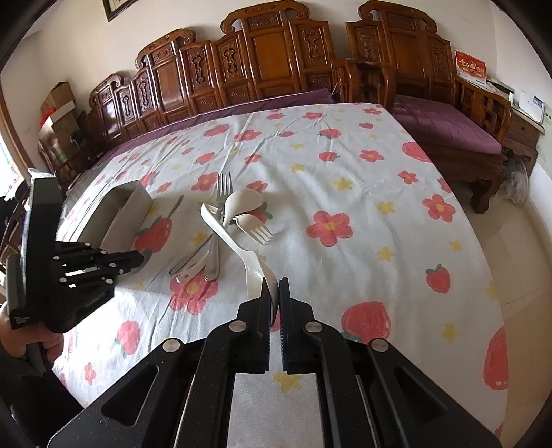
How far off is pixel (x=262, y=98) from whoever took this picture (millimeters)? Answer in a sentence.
The range from the camera to pixel (x=262, y=98) is 1074 millimeters.
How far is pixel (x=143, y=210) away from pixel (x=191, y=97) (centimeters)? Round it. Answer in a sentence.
The straight-line distance between pixel (x=143, y=210) and pixel (x=191, y=97) is 117 centimeters.
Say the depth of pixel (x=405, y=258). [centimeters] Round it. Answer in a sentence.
From where the picture was taken, pixel (x=405, y=258) is about 20 centimeters away.
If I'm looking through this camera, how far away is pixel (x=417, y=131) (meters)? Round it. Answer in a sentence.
Pixel (x=417, y=131) appears at a camera distance of 0.57 meters.
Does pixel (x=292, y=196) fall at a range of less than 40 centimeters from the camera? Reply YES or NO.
YES.
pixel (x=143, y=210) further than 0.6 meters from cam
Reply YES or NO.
NO.
